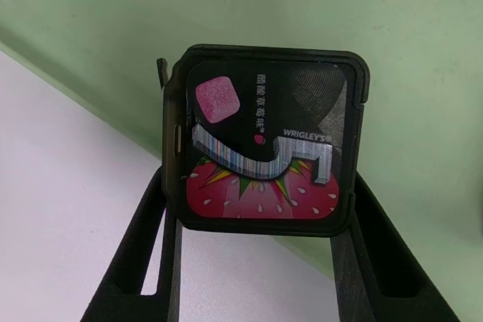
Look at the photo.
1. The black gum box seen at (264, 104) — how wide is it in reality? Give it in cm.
4.5 cm.
